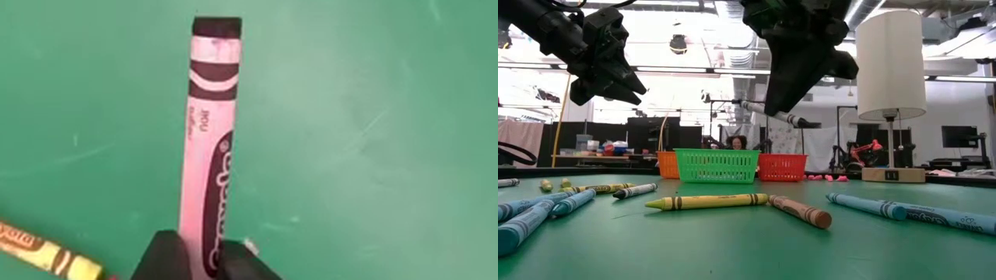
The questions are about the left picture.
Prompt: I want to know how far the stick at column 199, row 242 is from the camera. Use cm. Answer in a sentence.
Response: Relative to the camera, the stick at column 199, row 242 sits at a depth of 9.9 cm.

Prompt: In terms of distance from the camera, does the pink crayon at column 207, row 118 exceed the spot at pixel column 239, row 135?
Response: No.

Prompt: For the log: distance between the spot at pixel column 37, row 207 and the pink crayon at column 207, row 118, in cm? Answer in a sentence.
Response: The distance from the spot at pixel column 37, row 207 to the pink crayon at column 207, row 118 is 11.9 cm.

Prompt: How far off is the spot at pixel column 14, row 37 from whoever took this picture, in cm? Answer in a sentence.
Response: The estimated depth of the spot at pixel column 14, row 37 from the camera is 19.3 cm.

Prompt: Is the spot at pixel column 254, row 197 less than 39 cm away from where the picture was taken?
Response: Yes.

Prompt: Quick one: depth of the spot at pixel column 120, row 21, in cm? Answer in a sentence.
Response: The camera sees the spot at pixel column 120, row 21 at a depth of 19.7 cm.

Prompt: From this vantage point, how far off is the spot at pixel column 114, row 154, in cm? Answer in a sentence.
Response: Measured from the camera, the spot at pixel column 114, row 154 is 19.3 cm away.

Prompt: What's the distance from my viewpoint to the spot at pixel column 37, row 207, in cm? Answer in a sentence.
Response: The z-distance from the camera to the spot at pixel column 37, row 207 is 18.9 cm.

